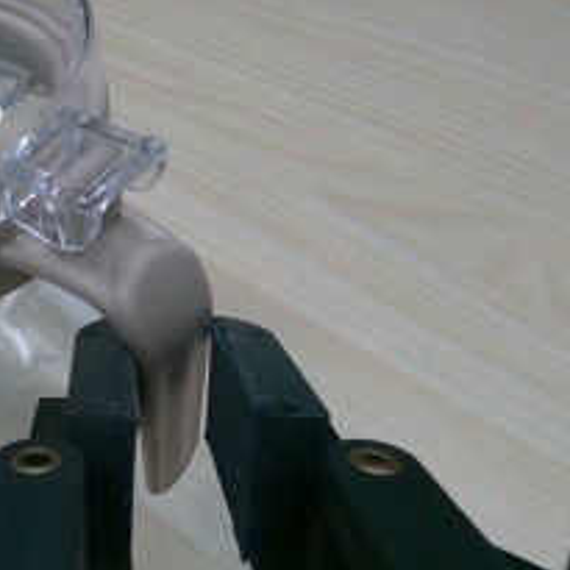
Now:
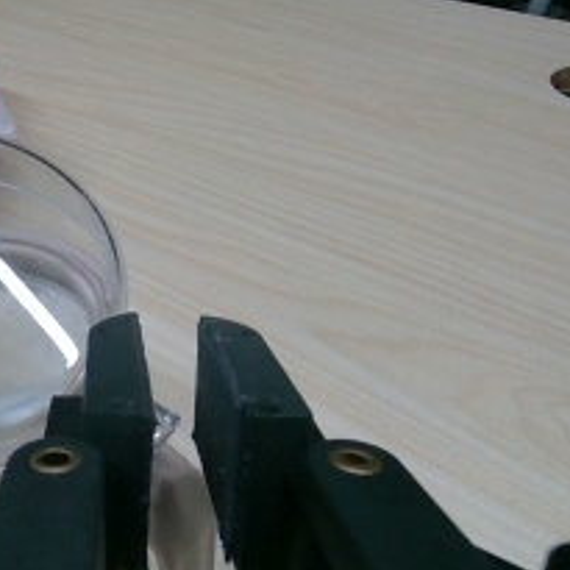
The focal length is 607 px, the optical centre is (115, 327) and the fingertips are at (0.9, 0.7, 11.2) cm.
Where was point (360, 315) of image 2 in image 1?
[378, 181]
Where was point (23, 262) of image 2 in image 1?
out of view
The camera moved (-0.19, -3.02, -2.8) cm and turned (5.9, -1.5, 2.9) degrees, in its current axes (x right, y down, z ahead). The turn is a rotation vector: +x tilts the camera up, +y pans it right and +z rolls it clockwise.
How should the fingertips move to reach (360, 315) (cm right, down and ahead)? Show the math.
Same point in image 1: (378, 181)
Lens distortion: small
Corrected for the turn = (378, 181) rotated by (-5.9, 1.5, -2.9) degrees = (385, 231)
Disparity in y = 231 - 315 = -84 px
Pixels from centre = 231 - 327 = -96 px
Depth = (focal length × move down - pixels from centre × move ahead) / disparity = (607 × (-3.02) - (-96) × (-2.8)) / (-84) = (-1833.14 - 268.8) / (-84) = -2101.94 / (-84) = 25.0 cm
Right of the camera = (x - centre x) × depth / focal length = (360 - 115) × 25.0 / 607 = 10.1 cm
Down from the camera = (y - centre y) × depth / focal length = (315 - 327) × 25.0 / 607 = -0.5 cm
Offset = (right, down, depth) - fingertips = (10.1, -0.5, 25.0) - (0.9, 0.7, 11.2) = (9.2, -1.2, 13.8) cm
If I closed now, would that point be between the fingertips? no
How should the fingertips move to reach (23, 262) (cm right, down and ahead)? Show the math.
Same point in image 1: out of view, so can't triangulate
Estimated depth ≈ 14.3 cm
Right of the camera = (x - centre x) × depth / focal length = (23 - 115) × 14.3 / 607 = -2.2 cm
Down from the camera = (y - centre y) × depth / focal length = (262 - 327) × 14.3 / 607 = -1.5 cm
Offset = (right, down, depth) - fingertips = (-2.2, -1.5, 14.3) - (0.9, 0.7, 11.2) = (-3.1, -2.2, 3.1) cm
If I closed now, would that point be between the fingertips? no
